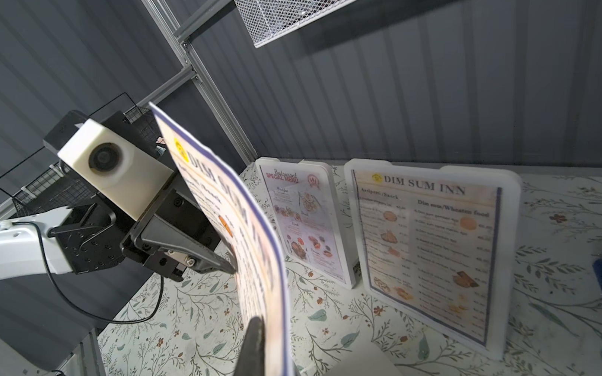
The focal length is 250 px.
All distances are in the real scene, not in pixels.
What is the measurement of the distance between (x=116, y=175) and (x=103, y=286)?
713 millimetres

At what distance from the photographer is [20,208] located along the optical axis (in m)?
0.50

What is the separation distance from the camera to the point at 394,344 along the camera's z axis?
1.197 ft

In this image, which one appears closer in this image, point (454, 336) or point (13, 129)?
point (454, 336)

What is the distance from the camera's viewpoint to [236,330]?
1.549 feet

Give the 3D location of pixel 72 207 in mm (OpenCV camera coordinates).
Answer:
(-273, 21, 264)

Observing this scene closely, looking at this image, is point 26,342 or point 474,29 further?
point 26,342

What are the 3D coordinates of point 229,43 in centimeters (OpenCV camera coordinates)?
(-20.4, -37.6, 68.0)

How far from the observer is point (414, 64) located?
1.609 ft

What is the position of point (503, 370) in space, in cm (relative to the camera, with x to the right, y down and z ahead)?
(22.1, 18.9, 31.2)

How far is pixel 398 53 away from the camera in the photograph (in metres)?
0.49

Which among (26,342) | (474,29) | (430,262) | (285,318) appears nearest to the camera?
(285,318)

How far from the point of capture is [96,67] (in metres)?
0.60

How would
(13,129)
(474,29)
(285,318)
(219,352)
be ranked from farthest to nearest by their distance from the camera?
(13,129) > (219,352) > (474,29) > (285,318)

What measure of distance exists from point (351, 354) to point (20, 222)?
455 mm

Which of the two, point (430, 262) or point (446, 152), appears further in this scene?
point (446, 152)

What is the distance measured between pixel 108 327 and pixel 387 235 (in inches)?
30.19

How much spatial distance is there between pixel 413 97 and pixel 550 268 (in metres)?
0.32

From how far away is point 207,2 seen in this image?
584mm

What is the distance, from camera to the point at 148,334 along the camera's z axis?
55.2cm

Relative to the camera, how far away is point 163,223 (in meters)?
0.18

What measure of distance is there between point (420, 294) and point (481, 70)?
0.35 metres

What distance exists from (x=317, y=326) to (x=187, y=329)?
300 mm
